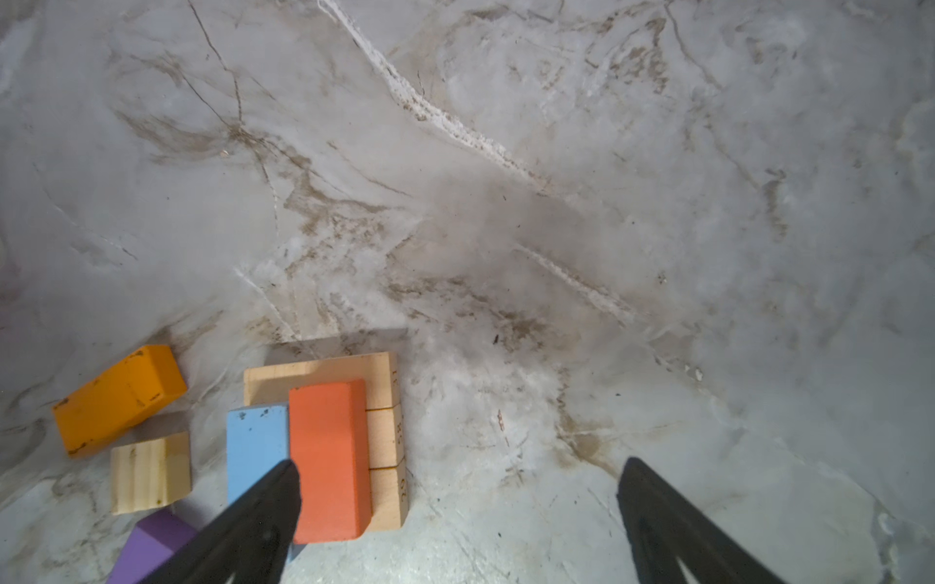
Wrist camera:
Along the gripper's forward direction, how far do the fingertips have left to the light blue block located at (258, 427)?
Roughly 4.4 cm.
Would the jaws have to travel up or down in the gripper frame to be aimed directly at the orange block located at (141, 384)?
Down.
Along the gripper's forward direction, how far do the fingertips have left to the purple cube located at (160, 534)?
Roughly 3.2 cm.
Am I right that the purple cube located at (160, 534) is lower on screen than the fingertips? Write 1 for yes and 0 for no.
1.
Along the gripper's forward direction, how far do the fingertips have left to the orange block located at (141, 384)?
Roughly 7.0 cm.
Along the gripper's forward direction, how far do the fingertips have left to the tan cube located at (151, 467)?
Roughly 4.7 cm.
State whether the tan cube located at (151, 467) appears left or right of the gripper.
Left.
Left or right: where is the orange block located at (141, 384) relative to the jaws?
Left.
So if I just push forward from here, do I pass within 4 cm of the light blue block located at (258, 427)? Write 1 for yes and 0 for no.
0
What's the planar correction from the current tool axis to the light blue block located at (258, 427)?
8.8 cm left, then 2.9 cm down.
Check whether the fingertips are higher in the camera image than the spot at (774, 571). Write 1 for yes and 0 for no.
1.
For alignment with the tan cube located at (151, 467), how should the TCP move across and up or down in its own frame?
15.1 cm left, then 5.9 cm down.
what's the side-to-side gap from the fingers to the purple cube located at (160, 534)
14.4 cm left.
